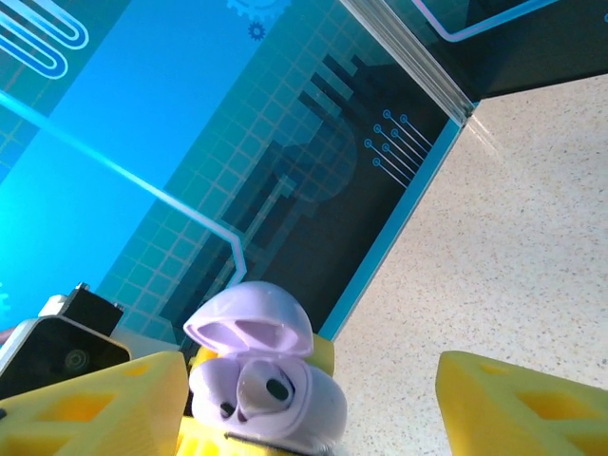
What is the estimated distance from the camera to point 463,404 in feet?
0.26

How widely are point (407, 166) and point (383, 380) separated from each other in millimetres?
451

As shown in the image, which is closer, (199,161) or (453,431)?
(453,431)

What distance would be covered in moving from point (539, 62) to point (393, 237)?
0.39m

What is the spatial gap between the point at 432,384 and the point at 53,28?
73.6 cm

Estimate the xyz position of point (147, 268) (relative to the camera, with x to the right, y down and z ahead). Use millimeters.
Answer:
(-270, 63, 635)

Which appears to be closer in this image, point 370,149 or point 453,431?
point 453,431

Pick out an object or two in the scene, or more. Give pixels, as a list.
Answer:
- case (285, 399)
- earbud (261, 389)

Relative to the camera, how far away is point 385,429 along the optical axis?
1.695ft

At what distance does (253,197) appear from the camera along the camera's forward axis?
687 mm

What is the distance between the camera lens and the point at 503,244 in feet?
1.74

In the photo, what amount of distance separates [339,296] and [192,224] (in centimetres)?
33.9

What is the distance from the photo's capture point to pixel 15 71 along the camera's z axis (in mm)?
527

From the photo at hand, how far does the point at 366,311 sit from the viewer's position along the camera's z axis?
0.69 metres

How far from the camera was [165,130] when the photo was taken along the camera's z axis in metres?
0.61

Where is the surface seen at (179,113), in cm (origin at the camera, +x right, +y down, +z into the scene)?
(-21.0, -19.7, 61.7)

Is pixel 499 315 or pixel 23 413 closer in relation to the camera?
pixel 23 413

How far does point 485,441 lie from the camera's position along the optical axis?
2.75 inches
